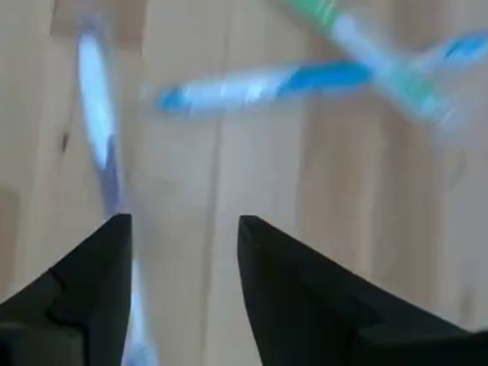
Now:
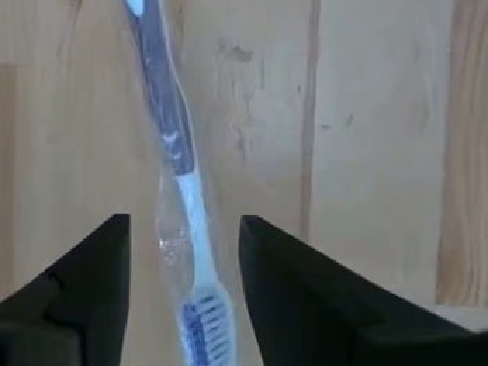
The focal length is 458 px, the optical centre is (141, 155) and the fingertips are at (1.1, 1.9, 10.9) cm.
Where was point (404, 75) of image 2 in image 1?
[271, 202]
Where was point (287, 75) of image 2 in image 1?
[198, 200]
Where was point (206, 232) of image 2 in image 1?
[139, 307]
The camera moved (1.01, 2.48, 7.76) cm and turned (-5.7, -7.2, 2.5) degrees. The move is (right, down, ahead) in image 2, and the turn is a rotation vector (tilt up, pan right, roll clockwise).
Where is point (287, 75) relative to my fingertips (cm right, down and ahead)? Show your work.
In image 1: (198, 200)
Lens distortion: small
Corrected for the turn = (198, 200) rotated by (5.7, 7.2, -2.5) degrees = (258, 151)
Parallax in y = 151 - 75 = 76 px
Pixels from centre = 151 - 155 = -4 px
Depth = (focal length × move down - pixels from centre × move ahead) / parallax = (458 × 2.48 - (-4) × 7.76) / 76 = (1135.84 - (-31.04)) / 76 = 1166.88 / 76 = 15.4 cm
Right of the camera = (x - centre x) × depth / focal length = (287 - 141) × 15.4 / 458 = 4.9 cm
Down from the camera = (y - centre y) × depth / focal length = (75 - 155) × 15.4 / 458 = -2.7 cm
From the fingertips = (right, down, depth) - fingertips = (4.9, -2.7, 15.4) - (1.1, 1.9, 10.9) = (3.8, -4.6, 4.5) cm
Would the fingertips close on that exact spot? no
